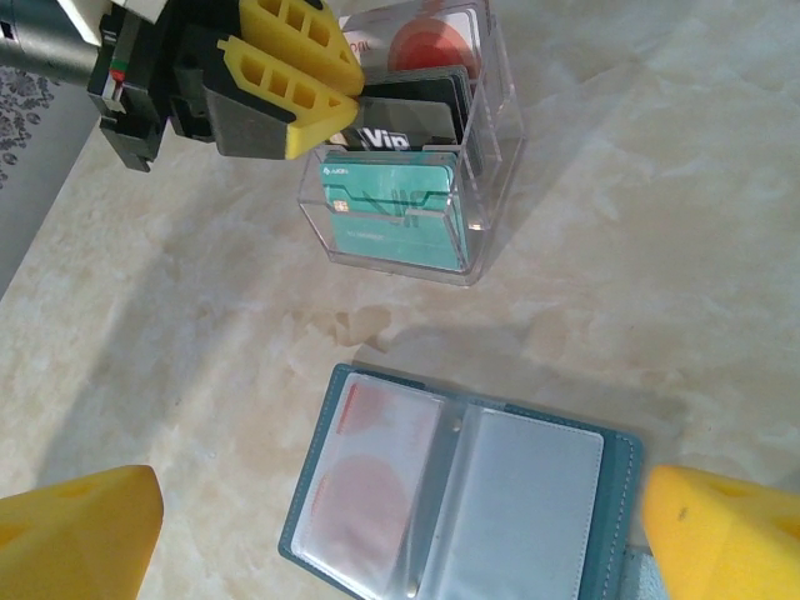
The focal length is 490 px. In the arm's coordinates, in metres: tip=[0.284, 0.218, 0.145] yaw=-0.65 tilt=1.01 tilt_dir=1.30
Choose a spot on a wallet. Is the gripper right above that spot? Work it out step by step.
Wallet: at (525, 500)
Going straight down, the gripper lands at: (563, 516)
Error right in the picture ~ -0.014 m
Error up in the picture ~ 0.007 m
Picture right, in the arm's axes = (cos(yaw), sin(yaw)) = (cos(-0.65), sin(-0.65)) = (0.796, -0.605)
Picture up, in the arm's axes = (-sin(yaw), cos(yaw)) = (0.605, 0.796)
Move = error right * picture right + error up * picture up = -0.014 * (0.796, -0.605) + 0.007 * (0.605, 0.796) = (-0.007, 0.014) m
Goal = tip + move = (0.284, 0.218) + (-0.007, 0.014) = (0.277, 0.232) m
Length of the move = sqrt((-0.007)**2 + 0.014**2) = 0.016 m
Lined up (within 0.02 m)? 0.016 < 0.02, so yes
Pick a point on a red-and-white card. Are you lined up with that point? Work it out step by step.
Red-and-white card: at (363, 481)
Going straight down, the gripper lands at: (563, 516)
Error right in the picture ~ -0.091 m
Error up in the picture ~ 0.019 m
Picture right, in the arm's axes = (cos(yaw), sin(yaw)) = (cos(-0.65), sin(-0.65)) = (0.796, -0.605)
Picture up, in the arm's axes = (-sin(yaw), cos(yaw)) = (0.605, 0.796)
Move = error right * picture right + error up * picture up = -0.091 * (0.796, -0.605) + 0.019 * (0.605, 0.796) = (-0.061, 0.070) m
Goal = tip + move = (0.284, 0.218) + (-0.061, 0.070) = (0.223, 0.288) m
Length of the move = sqrt((-0.061)**2 + 0.070**2) = 0.093 m
Lined up (within 0.02 m)? 0.093 >= 0.02, so no
